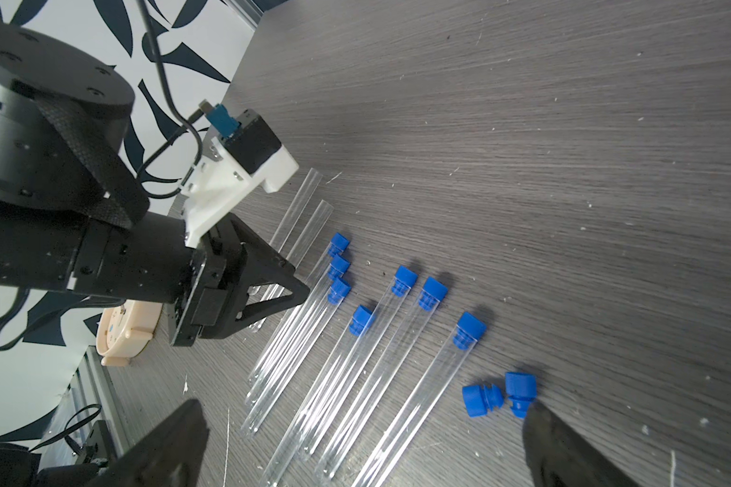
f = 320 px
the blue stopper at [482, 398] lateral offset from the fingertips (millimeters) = right: 61
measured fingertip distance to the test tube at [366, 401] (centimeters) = 16
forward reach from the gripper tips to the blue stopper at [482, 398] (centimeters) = 6
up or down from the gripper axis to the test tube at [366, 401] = down
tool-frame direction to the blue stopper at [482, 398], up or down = down
